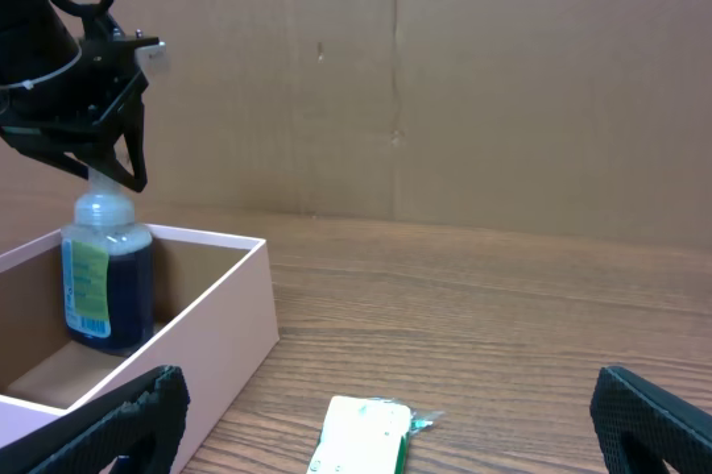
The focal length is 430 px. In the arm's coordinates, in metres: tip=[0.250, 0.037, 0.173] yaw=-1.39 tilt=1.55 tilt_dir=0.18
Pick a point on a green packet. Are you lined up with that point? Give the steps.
Green packet: at (371, 425)
Going straight down, the gripper lands: below the image
Error right in the image ≈ -0.006 m
Error up in the image ≈ 0.127 m
Image right, in the arm's axes = (cos(yaw), sin(yaw)) = (cos(-1.39), sin(-1.39)) = (0.180, -0.984)
Image up, in the arm's axes = (-sin(yaw), cos(yaw)) = (0.984, 0.180)
Move = error right × image right + error up × image up = -0.006 × (0.180, -0.984) + 0.127 × (0.984, 0.180) = (0.124, 0.029) m
Target = tip + move = (0.250, 0.037) + (0.124, 0.029) = (0.374, 0.066) m
Length of the move = √(0.124² + 0.029²) = 0.127 m
Lined up (within 0.02 m)? 0.127 ≥ 0.02, so no
